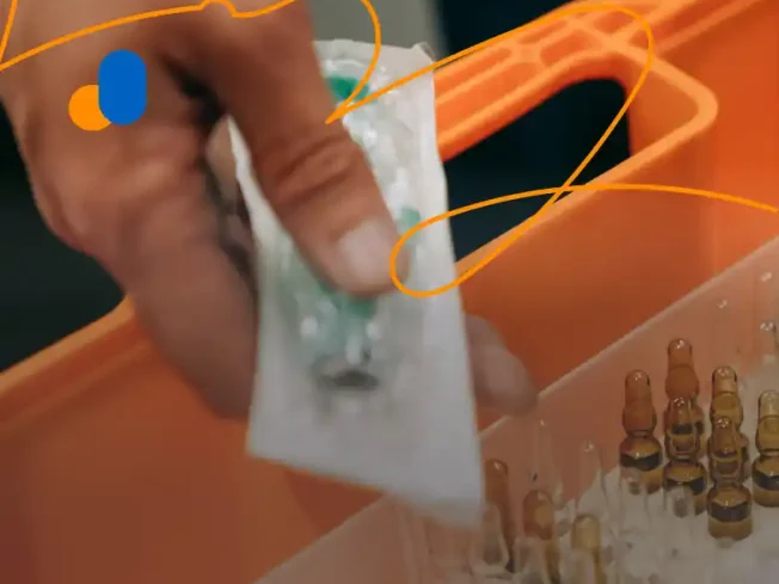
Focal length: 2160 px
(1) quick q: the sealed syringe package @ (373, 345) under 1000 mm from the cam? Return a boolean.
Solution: True
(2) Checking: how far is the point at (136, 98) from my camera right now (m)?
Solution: 0.449 m
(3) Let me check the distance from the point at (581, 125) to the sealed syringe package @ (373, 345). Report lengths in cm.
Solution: 17.9 cm
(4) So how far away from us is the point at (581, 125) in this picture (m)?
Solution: 0.645 m
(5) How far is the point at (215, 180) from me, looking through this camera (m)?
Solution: 0.468 m
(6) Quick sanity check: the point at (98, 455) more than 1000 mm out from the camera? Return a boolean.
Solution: False
